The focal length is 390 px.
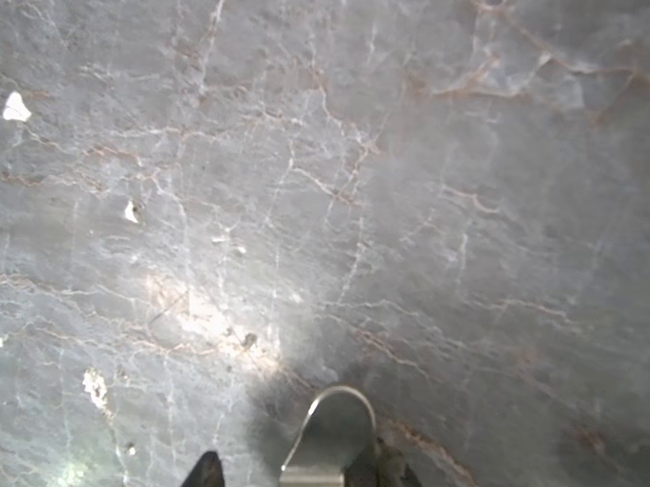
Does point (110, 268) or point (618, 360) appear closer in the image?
point (618, 360)

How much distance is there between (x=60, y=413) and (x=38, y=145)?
7.9cm

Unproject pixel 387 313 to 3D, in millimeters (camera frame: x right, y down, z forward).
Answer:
(15, 16, 97)

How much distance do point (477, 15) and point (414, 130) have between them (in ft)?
0.084

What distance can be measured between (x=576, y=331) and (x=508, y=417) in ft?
0.077

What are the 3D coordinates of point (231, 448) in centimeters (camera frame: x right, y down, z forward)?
(-2.7, 5.4, 10.8)

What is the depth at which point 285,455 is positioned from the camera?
0.104 metres

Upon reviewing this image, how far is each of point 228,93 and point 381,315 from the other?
0.066m

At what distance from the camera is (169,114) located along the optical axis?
0.104 m

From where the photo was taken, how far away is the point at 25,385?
0.120 m

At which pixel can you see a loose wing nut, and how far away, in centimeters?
(321, 476), 8.1 centimeters

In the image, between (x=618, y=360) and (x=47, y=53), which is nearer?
(x=618, y=360)

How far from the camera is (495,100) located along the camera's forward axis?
8.9cm

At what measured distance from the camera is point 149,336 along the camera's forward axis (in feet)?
0.361

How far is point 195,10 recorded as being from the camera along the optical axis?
10.1 centimetres

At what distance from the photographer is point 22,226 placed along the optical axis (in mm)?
116

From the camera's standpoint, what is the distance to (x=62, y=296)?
0.115m
